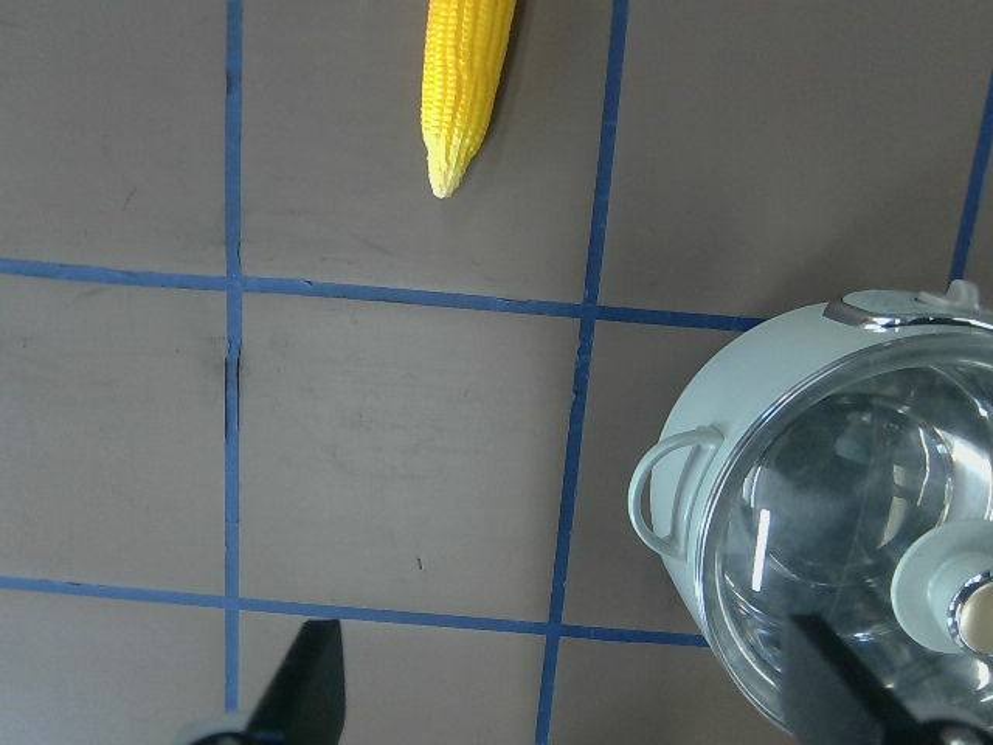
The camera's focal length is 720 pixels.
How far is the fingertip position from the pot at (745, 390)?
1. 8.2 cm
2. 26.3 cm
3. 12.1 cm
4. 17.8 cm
2
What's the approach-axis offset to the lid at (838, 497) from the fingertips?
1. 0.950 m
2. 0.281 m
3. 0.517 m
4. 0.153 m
2
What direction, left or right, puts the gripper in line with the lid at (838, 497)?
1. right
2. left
1
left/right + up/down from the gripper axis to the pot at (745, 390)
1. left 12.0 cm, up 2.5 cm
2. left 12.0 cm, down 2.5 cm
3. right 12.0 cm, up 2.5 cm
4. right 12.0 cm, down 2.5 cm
3
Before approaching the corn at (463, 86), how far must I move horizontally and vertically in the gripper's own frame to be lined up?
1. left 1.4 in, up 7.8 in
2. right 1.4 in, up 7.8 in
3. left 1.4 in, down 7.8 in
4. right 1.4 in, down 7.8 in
1
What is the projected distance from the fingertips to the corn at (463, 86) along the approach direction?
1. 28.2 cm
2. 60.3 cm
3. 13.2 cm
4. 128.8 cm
1
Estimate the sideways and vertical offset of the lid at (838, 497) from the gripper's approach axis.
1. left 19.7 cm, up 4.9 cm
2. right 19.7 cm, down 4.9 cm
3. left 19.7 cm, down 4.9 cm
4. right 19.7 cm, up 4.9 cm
2
